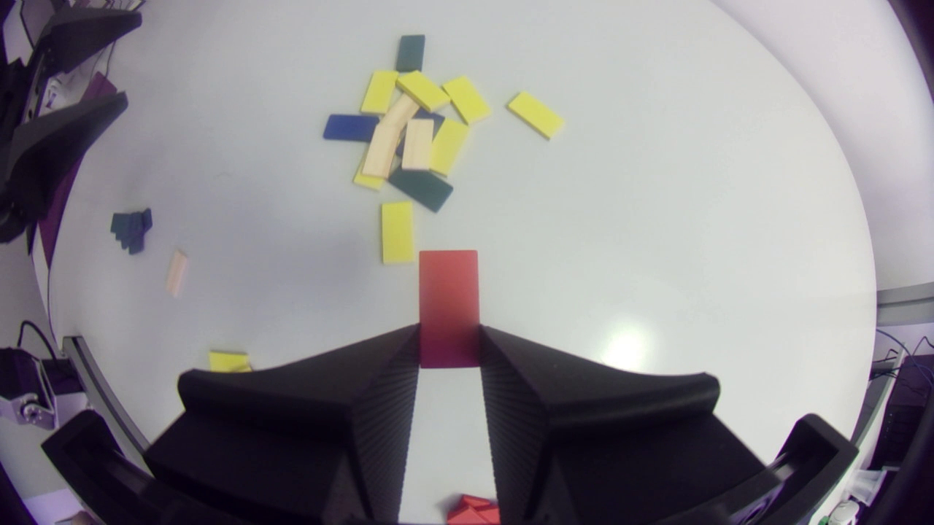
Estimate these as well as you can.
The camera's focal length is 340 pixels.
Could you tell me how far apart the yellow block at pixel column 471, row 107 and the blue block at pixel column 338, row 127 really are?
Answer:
The yellow block at pixel column 471, row 107 and the blue block at pixel column 338, row 127 are 105 mm apart.
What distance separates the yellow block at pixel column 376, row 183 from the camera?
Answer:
The yellow block at pixel column 376, row 183 is at a depth of 231 mm.
